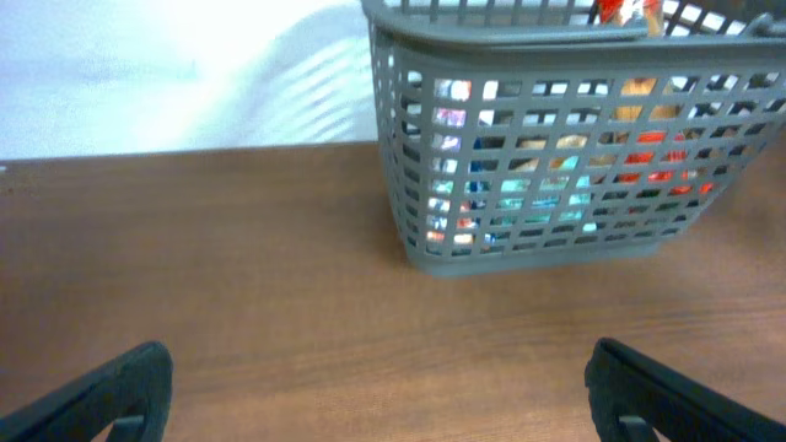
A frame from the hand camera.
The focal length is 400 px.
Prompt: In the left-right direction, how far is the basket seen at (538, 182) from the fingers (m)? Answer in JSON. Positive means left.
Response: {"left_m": -0.128}

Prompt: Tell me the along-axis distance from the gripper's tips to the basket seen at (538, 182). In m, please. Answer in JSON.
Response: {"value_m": 0.261}

